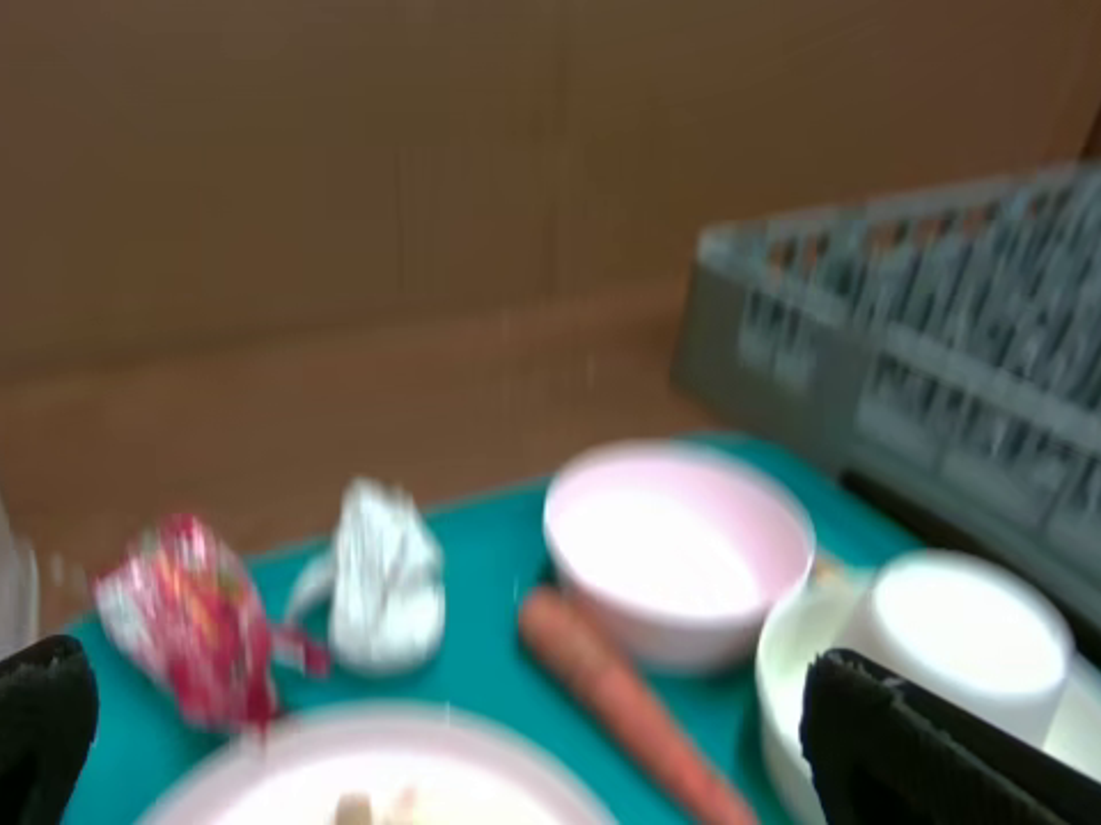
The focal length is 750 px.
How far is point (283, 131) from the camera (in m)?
0.560
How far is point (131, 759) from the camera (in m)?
0.299
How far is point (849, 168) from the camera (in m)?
0.746
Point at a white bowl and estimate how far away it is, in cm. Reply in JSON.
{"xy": [682, 539], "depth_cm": 38.1}
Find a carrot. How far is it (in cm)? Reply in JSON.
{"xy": [569, 649], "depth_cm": 31.3}
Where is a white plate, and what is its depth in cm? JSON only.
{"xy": [375, 748], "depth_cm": 28.9}
